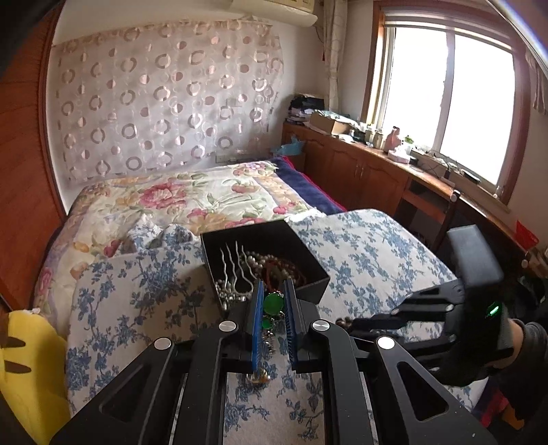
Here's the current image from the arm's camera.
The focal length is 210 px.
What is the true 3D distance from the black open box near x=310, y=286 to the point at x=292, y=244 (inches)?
3.6 inches

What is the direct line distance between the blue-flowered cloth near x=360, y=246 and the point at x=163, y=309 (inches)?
13.7 inches

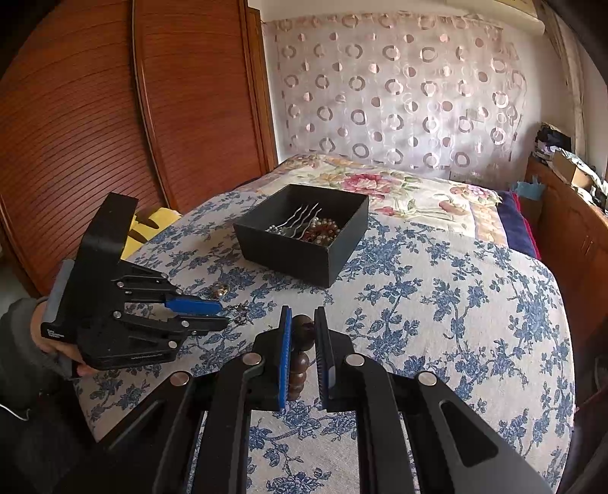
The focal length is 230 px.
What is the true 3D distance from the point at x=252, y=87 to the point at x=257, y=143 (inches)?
14.4 inches

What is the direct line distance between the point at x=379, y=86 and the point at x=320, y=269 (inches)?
80.0 inches

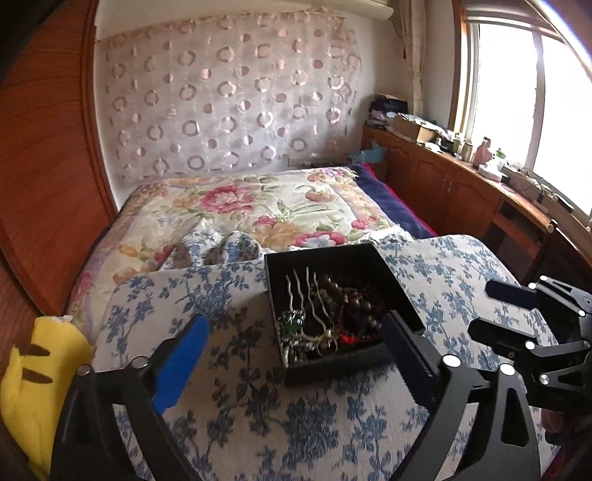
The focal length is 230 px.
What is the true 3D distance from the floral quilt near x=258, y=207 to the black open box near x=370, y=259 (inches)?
32.4 inches

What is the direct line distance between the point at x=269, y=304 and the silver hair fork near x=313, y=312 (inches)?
2.3 inches

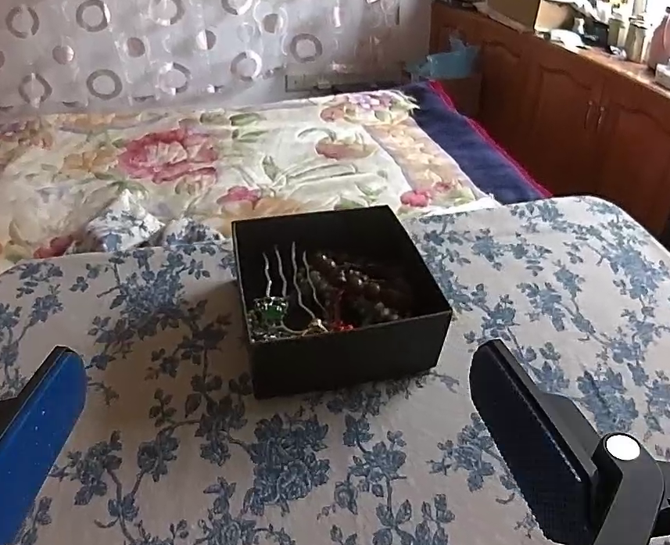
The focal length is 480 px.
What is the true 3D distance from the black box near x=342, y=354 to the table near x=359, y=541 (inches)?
4.5 inches

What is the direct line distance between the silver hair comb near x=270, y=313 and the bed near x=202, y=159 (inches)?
36.4 inches

